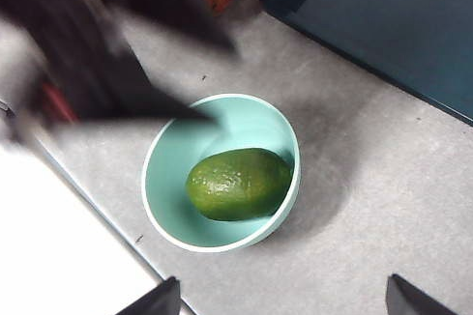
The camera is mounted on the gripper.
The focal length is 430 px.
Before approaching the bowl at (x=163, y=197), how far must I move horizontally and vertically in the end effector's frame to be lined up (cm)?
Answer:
Left by 9.0 centimetres / down by 5.6 centimetres.
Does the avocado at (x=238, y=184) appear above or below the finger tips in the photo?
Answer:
Above.
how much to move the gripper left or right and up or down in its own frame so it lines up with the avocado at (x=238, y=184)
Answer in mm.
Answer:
Left by 31 millimetres / down by 38 millimetres.
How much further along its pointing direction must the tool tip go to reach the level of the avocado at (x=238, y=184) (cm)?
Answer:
18.1 centimetres.
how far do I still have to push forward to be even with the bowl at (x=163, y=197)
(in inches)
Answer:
7.8 inches.
